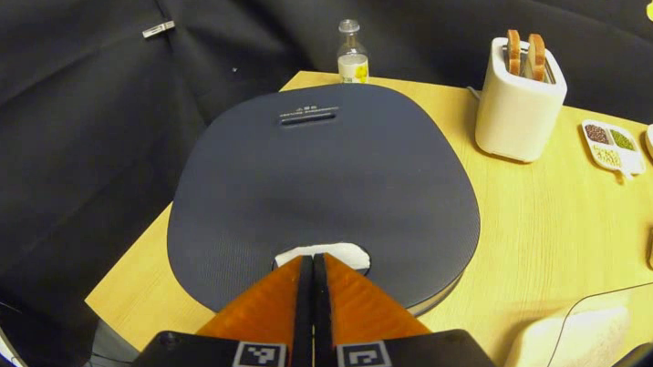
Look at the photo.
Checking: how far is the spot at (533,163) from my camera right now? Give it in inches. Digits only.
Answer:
16.7
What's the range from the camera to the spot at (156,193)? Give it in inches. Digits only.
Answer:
33.3
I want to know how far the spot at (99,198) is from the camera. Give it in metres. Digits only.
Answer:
0.658
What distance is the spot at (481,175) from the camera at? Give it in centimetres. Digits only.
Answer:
43.1
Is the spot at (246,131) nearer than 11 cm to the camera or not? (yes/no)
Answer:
no
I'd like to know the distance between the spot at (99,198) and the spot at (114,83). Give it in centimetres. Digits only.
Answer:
37.2
